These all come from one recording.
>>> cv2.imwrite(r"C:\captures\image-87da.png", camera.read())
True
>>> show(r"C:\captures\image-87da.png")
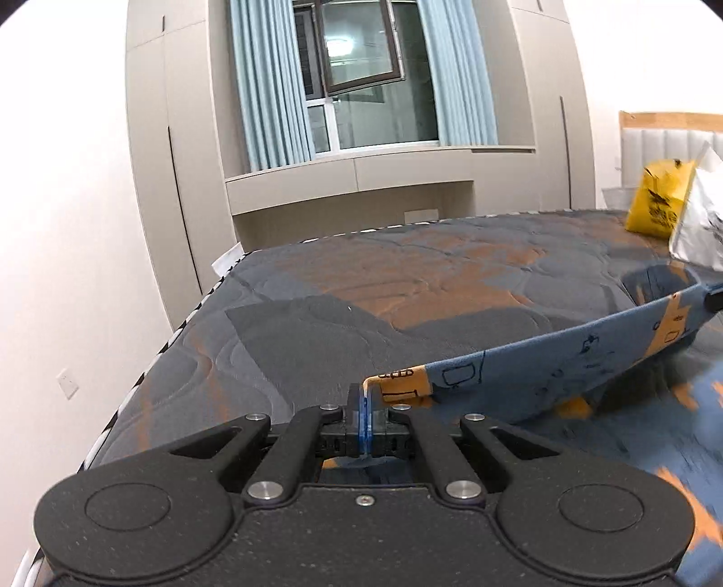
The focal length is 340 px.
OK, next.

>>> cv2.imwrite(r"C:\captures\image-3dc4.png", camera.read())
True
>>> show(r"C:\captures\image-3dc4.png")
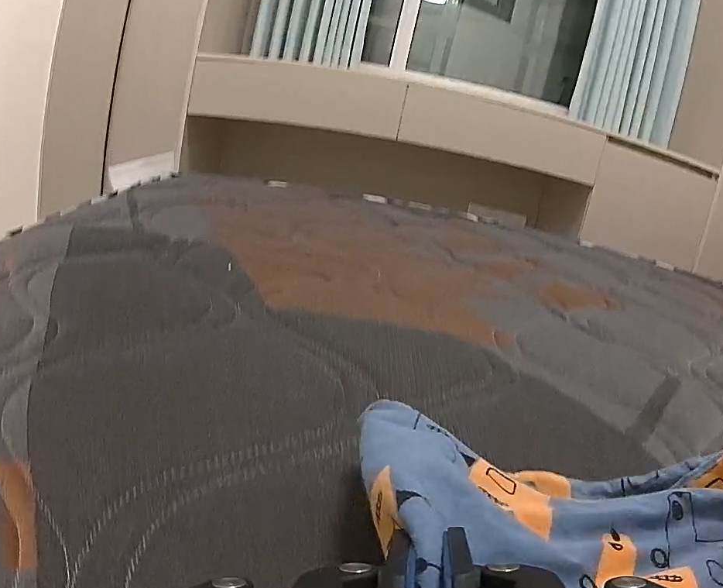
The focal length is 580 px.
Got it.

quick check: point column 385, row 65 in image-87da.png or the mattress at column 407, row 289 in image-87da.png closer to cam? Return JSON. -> {"answer": "mattress at column 407, row 289 in image-87da.png"}
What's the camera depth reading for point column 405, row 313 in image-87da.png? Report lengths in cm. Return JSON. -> {"answer_cm": 55.1}
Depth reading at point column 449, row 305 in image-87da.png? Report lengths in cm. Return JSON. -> {"answer_cm": 56.0}
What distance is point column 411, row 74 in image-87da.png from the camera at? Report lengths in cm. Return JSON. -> {"answer_cm": 231.7}
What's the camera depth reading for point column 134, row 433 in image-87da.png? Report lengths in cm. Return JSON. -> {"answer_cm": 31.5}
